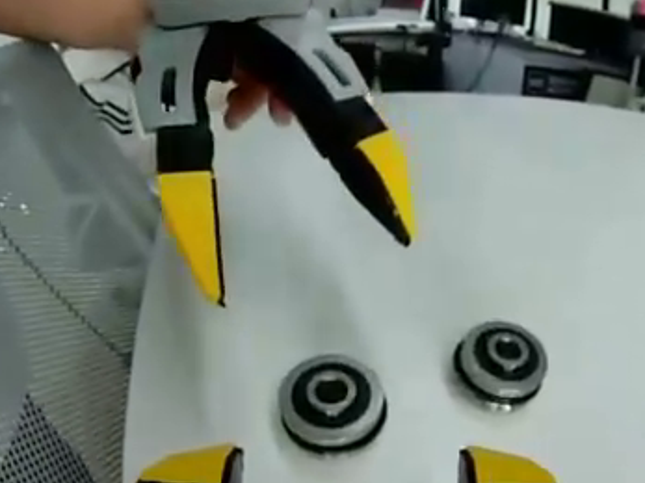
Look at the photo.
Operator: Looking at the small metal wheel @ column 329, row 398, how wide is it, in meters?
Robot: 0.042 m.
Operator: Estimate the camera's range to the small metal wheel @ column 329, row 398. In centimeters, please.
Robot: 14.6 cm.
